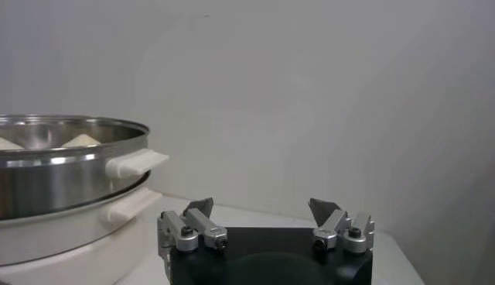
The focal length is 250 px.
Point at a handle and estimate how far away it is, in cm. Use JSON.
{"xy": [131, 164], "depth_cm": 32.1}
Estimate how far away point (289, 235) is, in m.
0.162
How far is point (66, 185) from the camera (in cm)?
28.4
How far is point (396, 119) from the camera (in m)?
0.545
